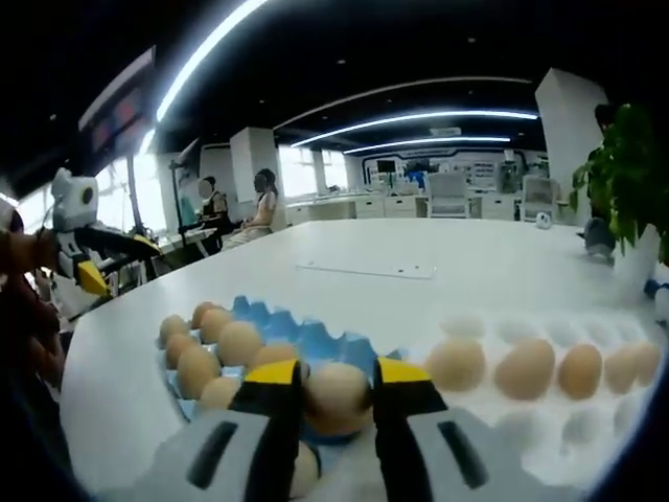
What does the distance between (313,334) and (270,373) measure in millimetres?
107

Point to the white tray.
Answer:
[585,432]

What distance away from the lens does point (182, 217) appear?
1493mm

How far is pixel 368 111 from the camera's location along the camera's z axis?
12.279ft

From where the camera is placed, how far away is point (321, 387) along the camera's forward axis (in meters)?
0.088

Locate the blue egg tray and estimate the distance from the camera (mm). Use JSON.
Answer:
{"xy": [315, 337], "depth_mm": 187}

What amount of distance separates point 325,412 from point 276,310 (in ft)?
0.510

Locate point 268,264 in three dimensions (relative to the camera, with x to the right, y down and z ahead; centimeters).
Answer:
(-16.7, 1.3, 51.4)

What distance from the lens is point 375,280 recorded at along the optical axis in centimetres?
34.5

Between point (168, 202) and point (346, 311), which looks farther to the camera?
point (168, 202)

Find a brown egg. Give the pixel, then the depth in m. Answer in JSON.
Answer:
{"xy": [337, 397], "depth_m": 0.083}

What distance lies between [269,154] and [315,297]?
14.960 ft

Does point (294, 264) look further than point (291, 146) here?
No

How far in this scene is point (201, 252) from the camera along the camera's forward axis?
188.1cm

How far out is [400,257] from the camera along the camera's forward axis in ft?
1.410

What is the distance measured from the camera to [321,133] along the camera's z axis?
188.49 inches

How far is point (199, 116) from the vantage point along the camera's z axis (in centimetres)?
263.1

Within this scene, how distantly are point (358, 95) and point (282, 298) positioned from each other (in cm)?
392.7

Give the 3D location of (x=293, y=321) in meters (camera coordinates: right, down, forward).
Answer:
(-0.045, 0.064, 0.213)

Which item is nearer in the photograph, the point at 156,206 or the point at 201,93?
the point at 201,93
